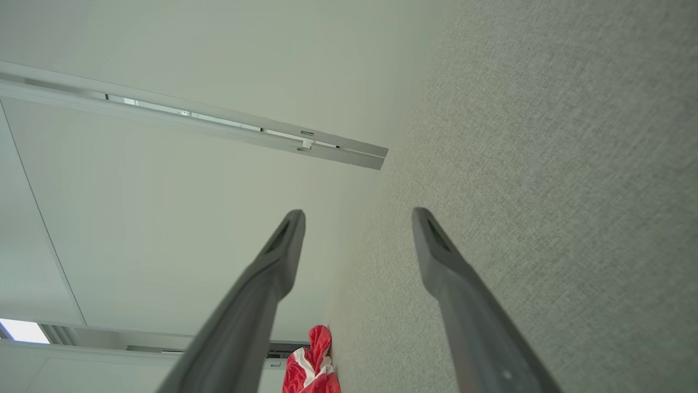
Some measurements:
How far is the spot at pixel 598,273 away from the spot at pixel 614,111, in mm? About 77 mm
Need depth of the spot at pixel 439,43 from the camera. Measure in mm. About 321 mm
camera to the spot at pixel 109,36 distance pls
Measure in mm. About 581 mm
